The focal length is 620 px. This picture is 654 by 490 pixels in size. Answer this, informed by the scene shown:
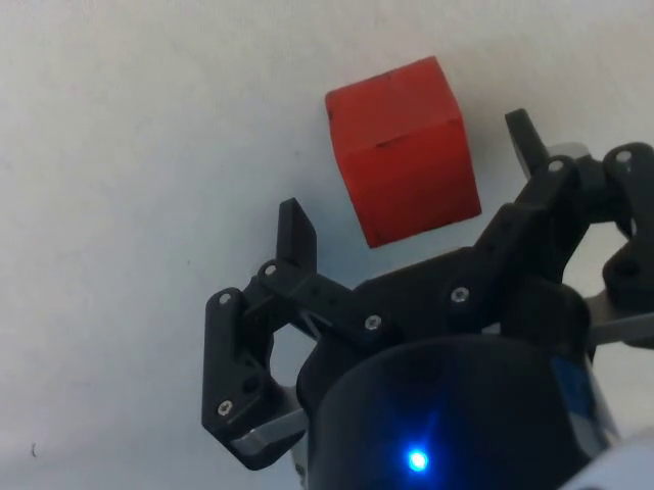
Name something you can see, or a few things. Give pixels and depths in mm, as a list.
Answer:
- cube (403,149): 231 mm

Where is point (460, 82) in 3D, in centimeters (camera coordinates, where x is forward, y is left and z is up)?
(27.0, -5.7, 7.5)

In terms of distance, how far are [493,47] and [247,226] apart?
0.458 feet

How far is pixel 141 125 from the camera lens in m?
0.268

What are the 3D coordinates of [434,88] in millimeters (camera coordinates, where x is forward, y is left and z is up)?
(243, -41, 66)

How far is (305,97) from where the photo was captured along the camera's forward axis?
26.7 centimetres

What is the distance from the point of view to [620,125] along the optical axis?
293 millimetres

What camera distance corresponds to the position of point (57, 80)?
25.2 cm

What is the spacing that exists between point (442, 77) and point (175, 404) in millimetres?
266

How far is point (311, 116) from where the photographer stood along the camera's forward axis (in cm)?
27.4

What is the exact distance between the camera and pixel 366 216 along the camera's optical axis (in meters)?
0.249

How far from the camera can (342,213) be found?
12.22 inches

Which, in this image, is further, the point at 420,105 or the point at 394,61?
the point at 394,61

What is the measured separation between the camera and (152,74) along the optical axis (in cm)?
25.4

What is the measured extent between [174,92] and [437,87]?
0.108 meters

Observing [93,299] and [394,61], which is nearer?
[394,61]

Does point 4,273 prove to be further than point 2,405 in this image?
No

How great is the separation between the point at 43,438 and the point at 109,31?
0.927 feet
